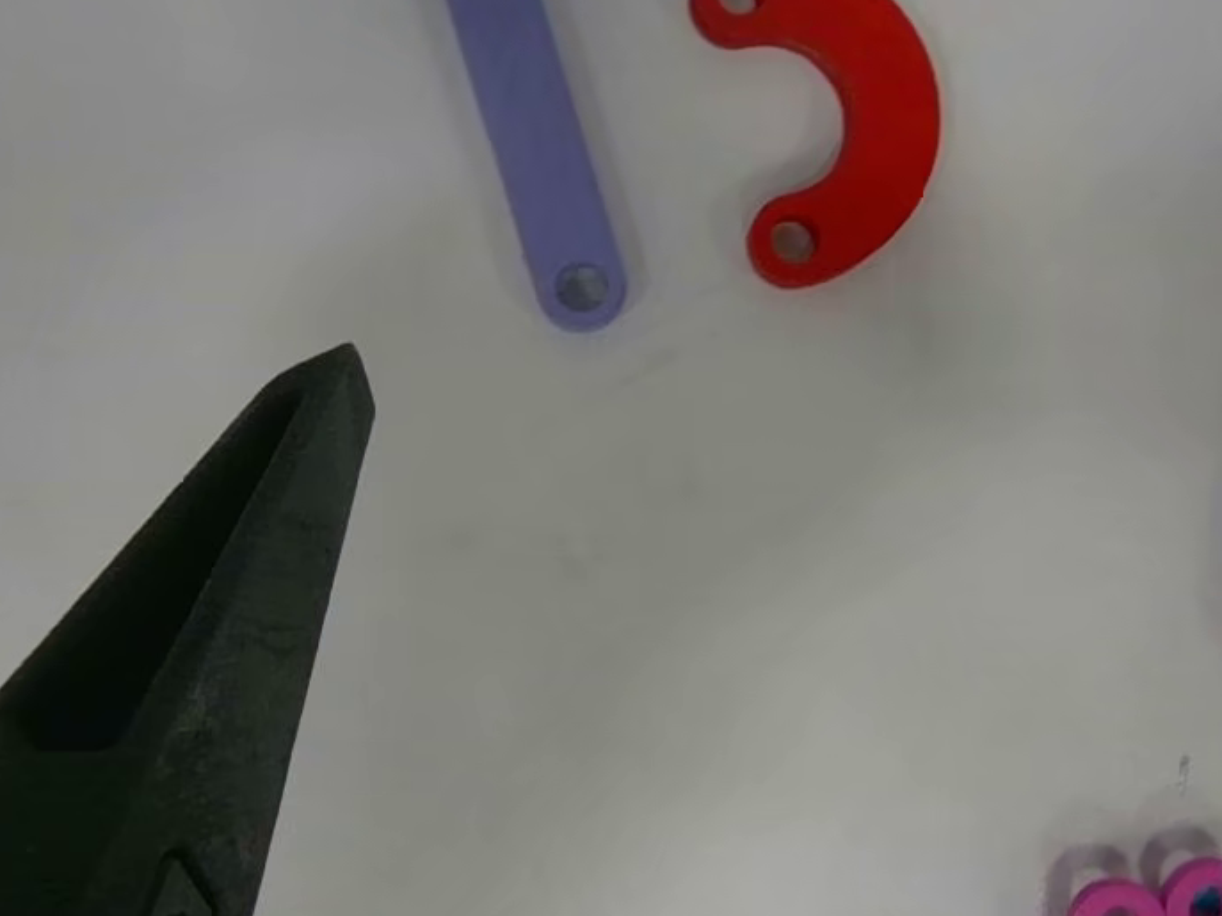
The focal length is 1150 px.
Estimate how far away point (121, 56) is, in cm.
22.3
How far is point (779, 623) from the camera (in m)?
0.233
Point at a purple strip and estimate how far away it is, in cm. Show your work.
Position in the image: (525, 112)
Edge pixels: (484, 126), (574, 98)
Span in the image = √((574 − 484)² + (126 − 98)²) = 94 px
Real span ≈ 1.8 cm
Distance = focal length × real span / span in the image = 1150 × 1.8 / 94 = 22.0 cm
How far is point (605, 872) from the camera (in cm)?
22.8
